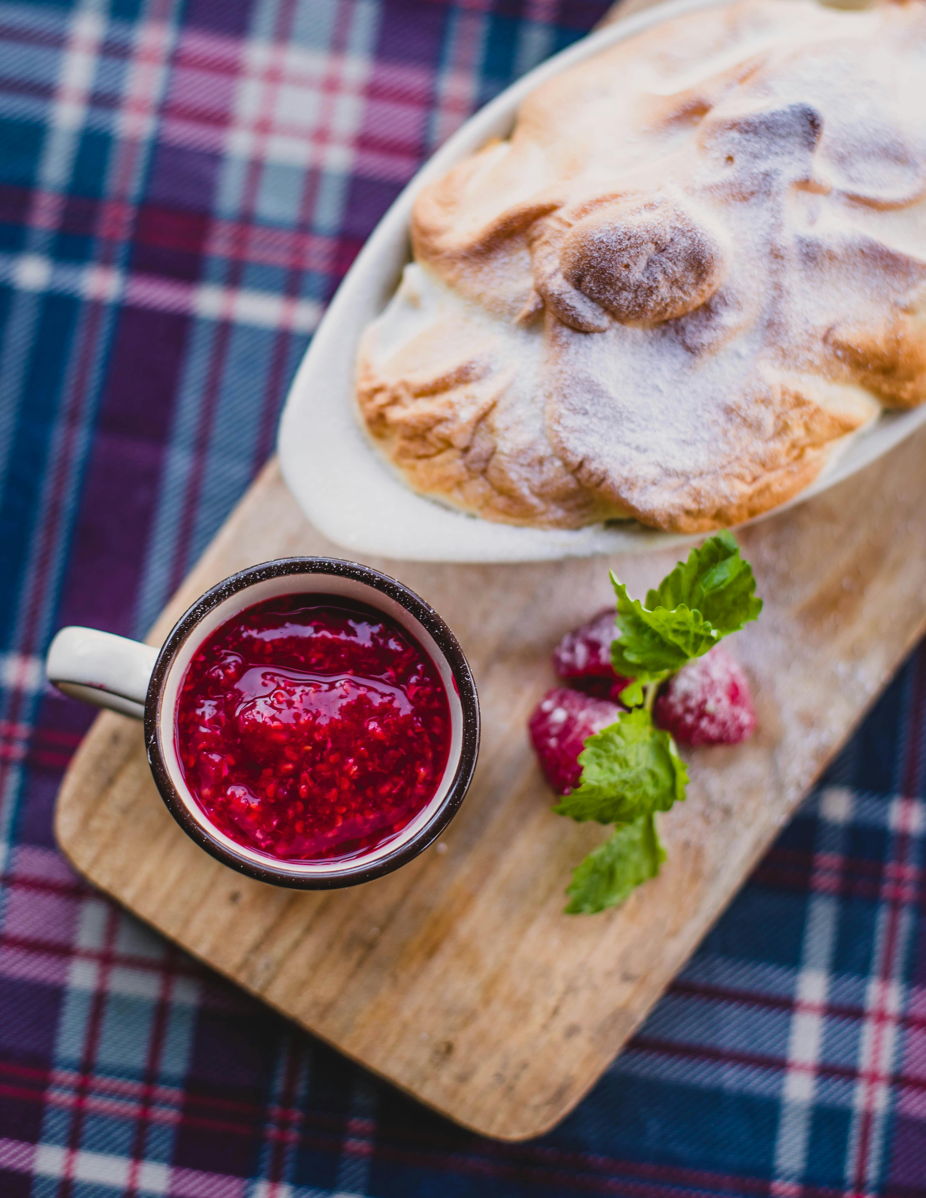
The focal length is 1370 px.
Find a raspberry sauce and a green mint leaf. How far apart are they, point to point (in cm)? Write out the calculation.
Raspberry sauce: at (313, 729), depth ≈ 30.6 cm
Green mint leaf: at (627, 773), depth ≈ 33.2 cm
Gap across the image ≈ 7.4 cm
Depth gap = 33.2 - 30.6 = 2.6 cm
Total distance = sqrt(gap across the image^2 + depth gap^2) = sqrt(7.4^2 + 2.6^2) = 7.8 cm
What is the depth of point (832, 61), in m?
0.326
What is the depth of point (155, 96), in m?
0.421
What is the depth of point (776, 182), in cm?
31.8
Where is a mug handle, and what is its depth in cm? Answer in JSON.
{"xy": [101, 669], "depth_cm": 31.0}
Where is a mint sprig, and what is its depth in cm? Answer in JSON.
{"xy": [633, 740], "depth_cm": 33.5}
